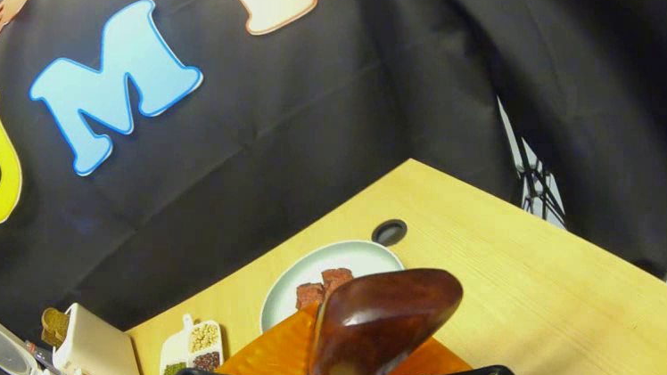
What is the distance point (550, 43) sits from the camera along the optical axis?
1.133 ft

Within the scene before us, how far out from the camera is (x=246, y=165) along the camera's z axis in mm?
567

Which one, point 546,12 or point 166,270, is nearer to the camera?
point 546,12

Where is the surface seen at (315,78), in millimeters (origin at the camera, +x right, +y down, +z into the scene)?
(-39, -254, 553)

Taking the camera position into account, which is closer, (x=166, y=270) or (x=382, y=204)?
(x=382, y=204)

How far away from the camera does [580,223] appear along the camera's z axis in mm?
508

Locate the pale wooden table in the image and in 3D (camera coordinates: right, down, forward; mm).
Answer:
[570,304], at (232, 132, 186)

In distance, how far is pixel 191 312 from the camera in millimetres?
455

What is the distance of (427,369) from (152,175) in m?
0.60

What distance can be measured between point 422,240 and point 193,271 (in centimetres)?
51.3

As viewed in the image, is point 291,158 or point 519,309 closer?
point 519,309

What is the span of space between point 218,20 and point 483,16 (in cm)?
53.0

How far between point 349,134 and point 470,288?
434mm

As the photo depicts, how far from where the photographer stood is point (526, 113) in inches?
19.70

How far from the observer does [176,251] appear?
56.2 cm

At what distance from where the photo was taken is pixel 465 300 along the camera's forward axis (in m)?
0.26

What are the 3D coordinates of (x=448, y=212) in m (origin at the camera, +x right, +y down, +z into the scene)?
(0.167, 0.042, 0.392)

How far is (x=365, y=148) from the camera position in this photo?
0.62 meters
